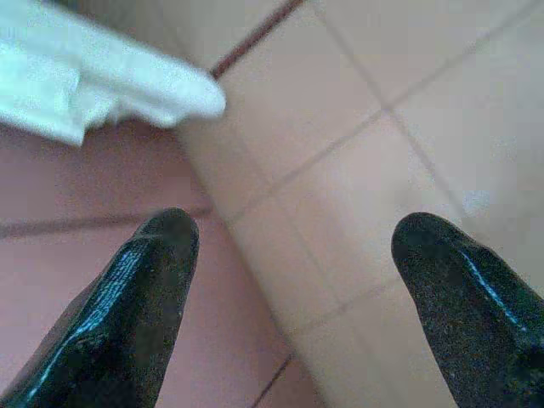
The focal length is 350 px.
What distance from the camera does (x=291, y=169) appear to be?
811 mm

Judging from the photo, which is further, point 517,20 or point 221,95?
point 221,95

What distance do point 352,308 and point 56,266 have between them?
607mm

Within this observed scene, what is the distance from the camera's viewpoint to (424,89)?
67.7cm

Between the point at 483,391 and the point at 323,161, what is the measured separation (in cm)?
72.8

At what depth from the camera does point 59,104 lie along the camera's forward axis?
0.441m

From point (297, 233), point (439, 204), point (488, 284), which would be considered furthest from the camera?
point (297, 233)

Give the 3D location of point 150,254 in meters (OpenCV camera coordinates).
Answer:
(-0.026, 0.011, 0.072)

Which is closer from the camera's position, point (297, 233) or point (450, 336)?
point (450, 336)

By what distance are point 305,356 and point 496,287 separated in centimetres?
84.9

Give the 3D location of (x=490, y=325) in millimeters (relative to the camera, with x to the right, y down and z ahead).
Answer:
(39, 22, 62)

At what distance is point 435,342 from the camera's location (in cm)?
8.3

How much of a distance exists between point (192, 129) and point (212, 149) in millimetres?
75

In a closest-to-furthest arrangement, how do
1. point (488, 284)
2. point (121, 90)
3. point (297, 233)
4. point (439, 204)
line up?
point (488, 284)
point (121, 90)
point (439, 204)
point (297, 233)

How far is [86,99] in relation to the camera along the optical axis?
0.485 m

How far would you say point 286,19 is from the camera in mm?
787

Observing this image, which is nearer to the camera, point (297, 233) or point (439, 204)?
point (439, 204)

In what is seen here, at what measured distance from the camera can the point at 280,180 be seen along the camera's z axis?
82.3 centimetres

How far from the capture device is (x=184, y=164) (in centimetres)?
84.0

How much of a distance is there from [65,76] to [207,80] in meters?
0.386

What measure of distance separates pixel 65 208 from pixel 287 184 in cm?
48.2

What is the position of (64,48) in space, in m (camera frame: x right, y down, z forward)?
(-0.267, -0.197, 0.436)

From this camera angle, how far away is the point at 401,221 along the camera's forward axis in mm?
99
